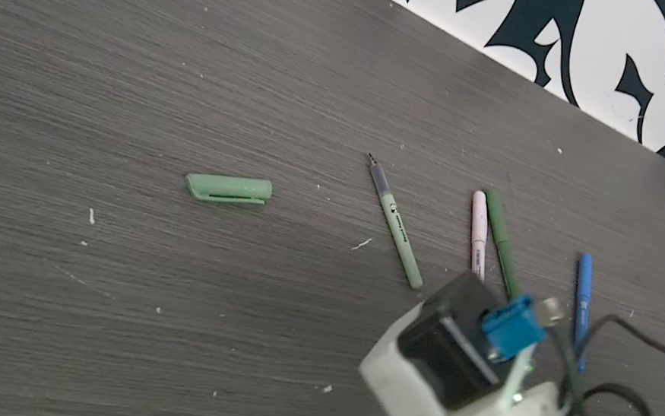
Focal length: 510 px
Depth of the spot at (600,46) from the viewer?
The distance from the camera to the spot at (600,46) is 68.3 centimeters.
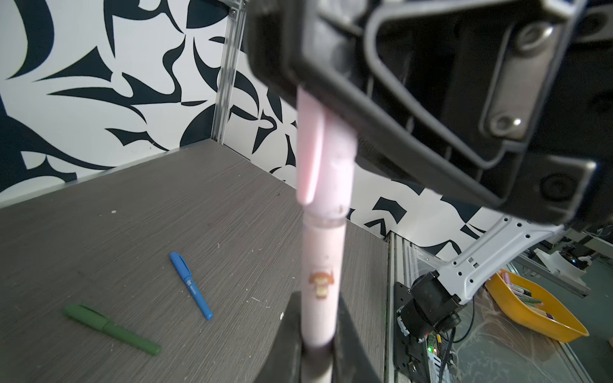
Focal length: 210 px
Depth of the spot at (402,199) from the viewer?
The distance from the camera to the spot at (402,199) is 70.3 centimeters.
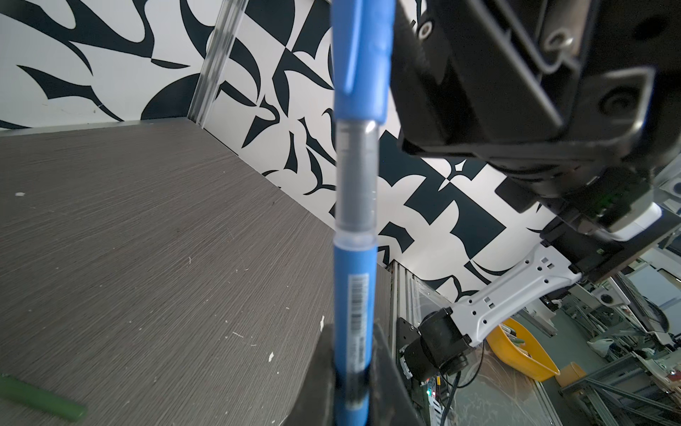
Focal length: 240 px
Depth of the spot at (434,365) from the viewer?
The distance from the camera to the spot at (434,365) is 43.2 centimeters.
